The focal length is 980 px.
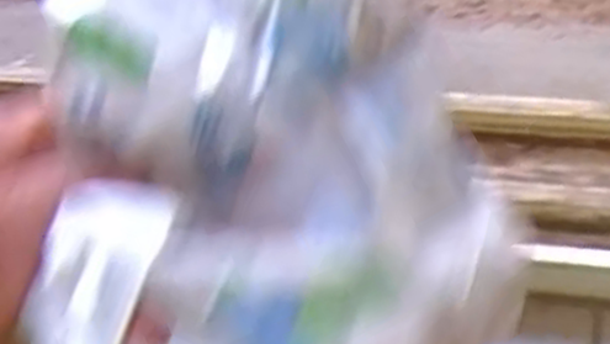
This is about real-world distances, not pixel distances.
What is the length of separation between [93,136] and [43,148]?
15mm

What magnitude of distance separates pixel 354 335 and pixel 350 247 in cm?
2.7

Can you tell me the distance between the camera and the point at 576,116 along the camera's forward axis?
0.460 metres

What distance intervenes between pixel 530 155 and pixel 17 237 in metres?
0.273

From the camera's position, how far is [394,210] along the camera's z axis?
0.936 ft

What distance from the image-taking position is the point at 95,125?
311 mm

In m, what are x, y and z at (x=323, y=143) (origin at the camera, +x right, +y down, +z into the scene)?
(0.006, -0.009, 0.317)

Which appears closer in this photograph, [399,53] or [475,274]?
[475,274]

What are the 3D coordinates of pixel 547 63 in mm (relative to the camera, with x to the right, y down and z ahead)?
(136, -61, 537)

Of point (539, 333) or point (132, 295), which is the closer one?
point (132, 295)

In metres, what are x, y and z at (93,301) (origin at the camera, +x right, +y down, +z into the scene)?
(-0.057, 0.035, 0.272)

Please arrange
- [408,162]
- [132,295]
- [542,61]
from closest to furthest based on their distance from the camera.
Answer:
[132,295] < [408,162] < [542,61]

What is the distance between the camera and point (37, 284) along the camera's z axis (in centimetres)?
28.0

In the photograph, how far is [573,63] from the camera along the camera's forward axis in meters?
0.530

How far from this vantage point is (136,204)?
0.883 ft

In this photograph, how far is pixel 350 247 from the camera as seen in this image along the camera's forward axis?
0.279 metres

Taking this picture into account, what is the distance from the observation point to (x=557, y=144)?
472 millimetres

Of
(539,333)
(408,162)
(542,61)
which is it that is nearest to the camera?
(408,162)

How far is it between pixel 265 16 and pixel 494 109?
0.605 feet

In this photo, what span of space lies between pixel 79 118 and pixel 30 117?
0.014 meters

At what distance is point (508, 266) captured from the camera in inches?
11.48

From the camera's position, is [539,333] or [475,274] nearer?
[475,274]
